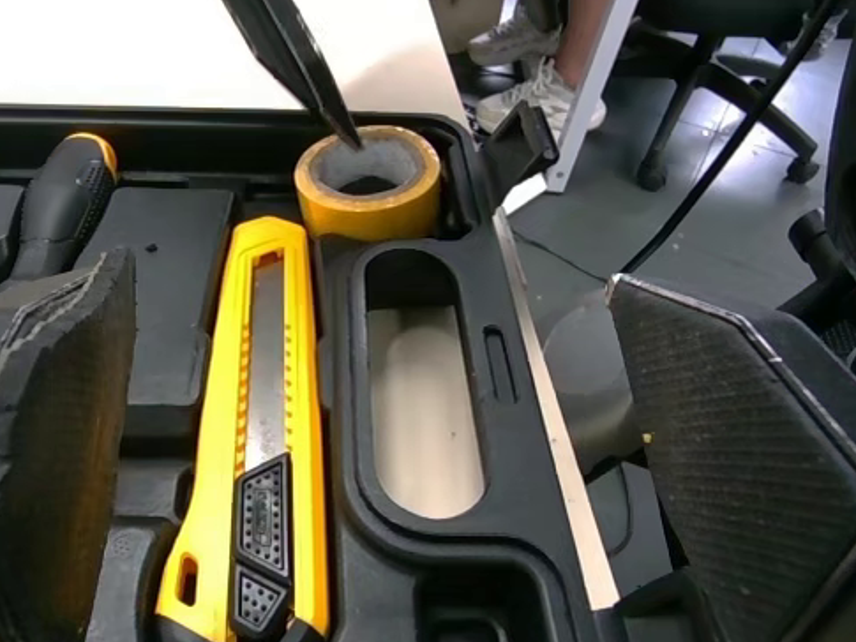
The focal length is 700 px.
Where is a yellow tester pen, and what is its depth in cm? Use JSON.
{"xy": [246, 588], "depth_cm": 14.5}
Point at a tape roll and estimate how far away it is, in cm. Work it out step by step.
Pixel: (394, 164)
Edge pixels: (295, 183), (438, 183)
Size in the image = 438 − 295 = 143 px
Physical size ≈ 4.5 cm
Distance = focal length × physical size / size in the image = 700 × 4.5 / 143 = 22.0 cm
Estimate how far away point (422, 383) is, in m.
0.209
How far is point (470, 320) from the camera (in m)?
0.190
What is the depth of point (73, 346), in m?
0.072
